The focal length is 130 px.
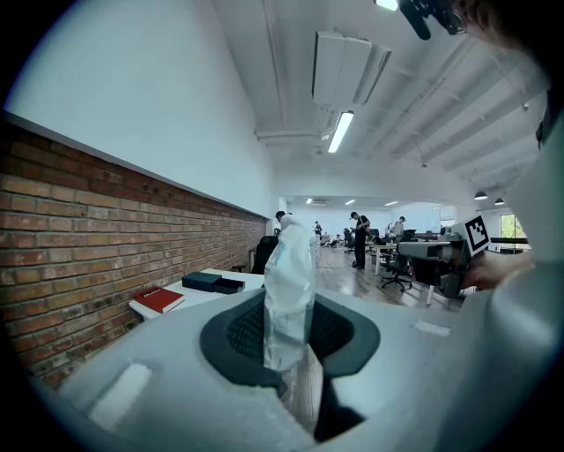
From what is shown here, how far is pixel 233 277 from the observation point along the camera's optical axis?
40.17 inches

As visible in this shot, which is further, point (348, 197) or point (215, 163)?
point (348, 197)

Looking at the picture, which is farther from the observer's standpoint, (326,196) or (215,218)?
(326,196)

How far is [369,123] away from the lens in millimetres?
2163

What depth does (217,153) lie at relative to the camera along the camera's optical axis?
1.06m

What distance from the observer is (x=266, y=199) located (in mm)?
3102

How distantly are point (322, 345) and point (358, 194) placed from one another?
4194mm

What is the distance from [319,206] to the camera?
5411 mm

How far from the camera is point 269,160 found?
3209 millimetres

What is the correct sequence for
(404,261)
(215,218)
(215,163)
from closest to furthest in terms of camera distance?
1. (215,163)
2. (215,218)
3. (404,261)

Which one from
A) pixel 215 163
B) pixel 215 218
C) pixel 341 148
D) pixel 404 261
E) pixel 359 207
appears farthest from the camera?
pixel 359 207

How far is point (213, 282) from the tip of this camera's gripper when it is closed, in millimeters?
845

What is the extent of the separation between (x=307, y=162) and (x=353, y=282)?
3.34 metres

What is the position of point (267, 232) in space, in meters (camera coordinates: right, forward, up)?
(-0.450, 3.772, -0.256)

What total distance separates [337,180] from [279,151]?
1.82m

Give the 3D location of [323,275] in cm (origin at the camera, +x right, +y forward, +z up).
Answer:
(100.3, 308.1, -128.9)

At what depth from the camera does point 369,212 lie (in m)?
5.00

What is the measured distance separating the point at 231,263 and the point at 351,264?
3.72 m

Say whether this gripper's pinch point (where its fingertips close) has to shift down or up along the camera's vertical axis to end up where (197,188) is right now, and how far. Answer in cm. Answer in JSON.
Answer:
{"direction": "up", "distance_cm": 31.3}

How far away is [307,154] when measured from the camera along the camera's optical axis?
335.4 cm

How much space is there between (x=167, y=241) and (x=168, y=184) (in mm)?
386

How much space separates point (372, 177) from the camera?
11.401ft

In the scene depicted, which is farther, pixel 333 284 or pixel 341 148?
pixel 341 148

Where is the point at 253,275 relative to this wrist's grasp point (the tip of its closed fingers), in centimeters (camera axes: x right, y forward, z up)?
(-26.7, 98.8, -40.1)

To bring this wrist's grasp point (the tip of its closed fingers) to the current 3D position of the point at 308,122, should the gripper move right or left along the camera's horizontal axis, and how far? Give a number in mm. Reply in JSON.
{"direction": "right", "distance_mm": 511}

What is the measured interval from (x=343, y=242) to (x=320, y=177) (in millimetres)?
3226

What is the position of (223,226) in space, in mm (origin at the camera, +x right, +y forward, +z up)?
(-710, 1501, -33)
